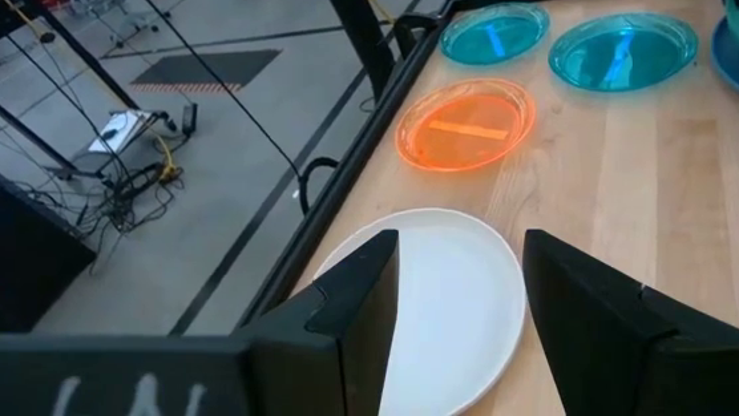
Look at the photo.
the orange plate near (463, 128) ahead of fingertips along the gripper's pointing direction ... 39.0 cm
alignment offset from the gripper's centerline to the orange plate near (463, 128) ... Right by 3.4 cm, down by 5.7 cm
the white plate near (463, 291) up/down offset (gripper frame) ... Down by 14.8 cm
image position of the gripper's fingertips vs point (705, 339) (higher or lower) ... Higher
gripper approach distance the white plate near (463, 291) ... 20.1 cm
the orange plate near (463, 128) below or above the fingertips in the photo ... Above
